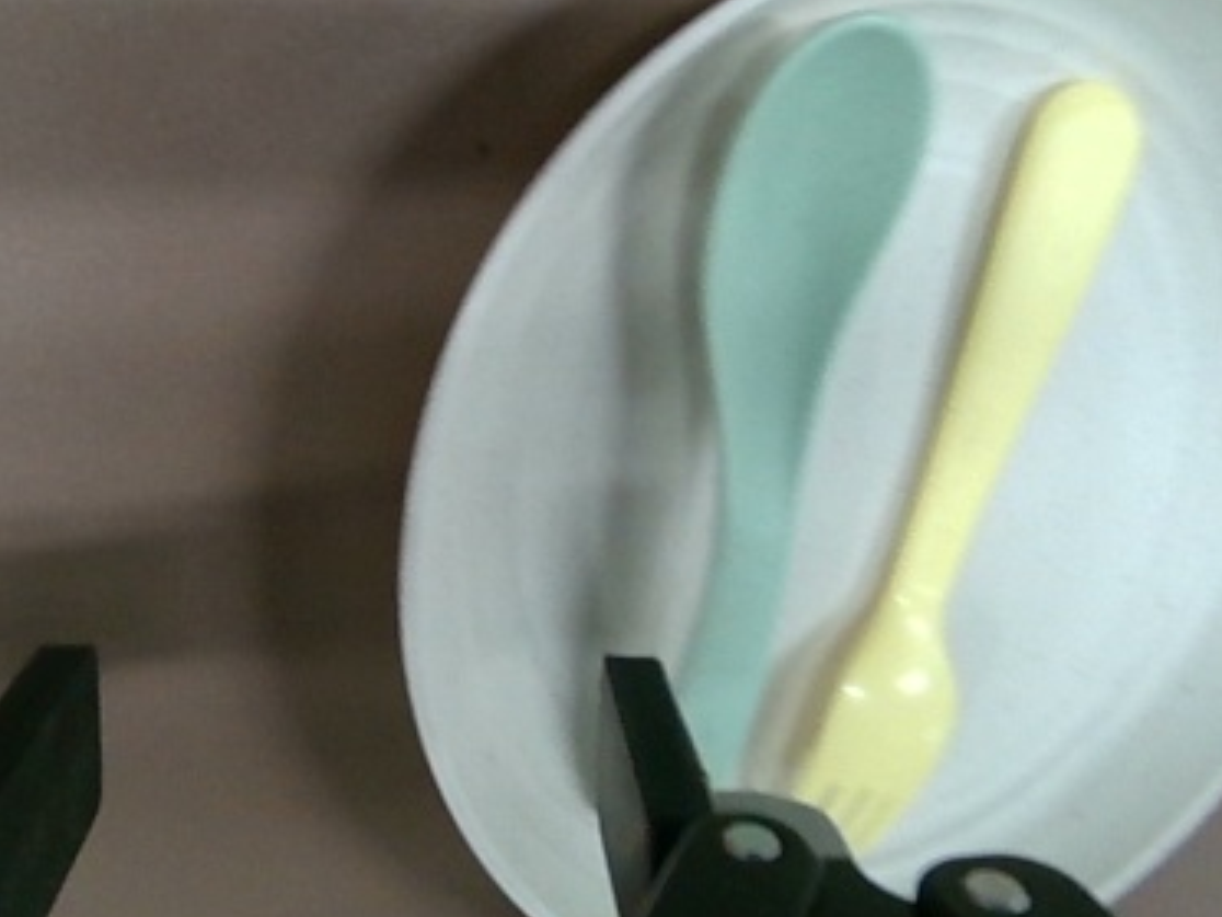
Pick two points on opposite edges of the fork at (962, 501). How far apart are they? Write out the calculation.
Physical span ≈ 14.9 cm
Edges: (845, 835), (1108, 88)
Span in pixels = √((1108 − 845)² + (835 − 88)²) = 792 px
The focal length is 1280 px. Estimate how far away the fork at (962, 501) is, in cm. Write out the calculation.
Distance from the camera = focal length × physical span ÷ span in pixels = 1280 × 14.9 ÷ 792 = 24.1 cm
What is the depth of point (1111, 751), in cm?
26.5
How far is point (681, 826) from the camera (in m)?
0.119
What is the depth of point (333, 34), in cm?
19.5
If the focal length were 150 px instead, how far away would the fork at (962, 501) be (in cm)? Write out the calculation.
Distance from the camera = focal length × physical span ÷ span in pixels = 150 × 14.9 ÷ 792 = 2.8 cm
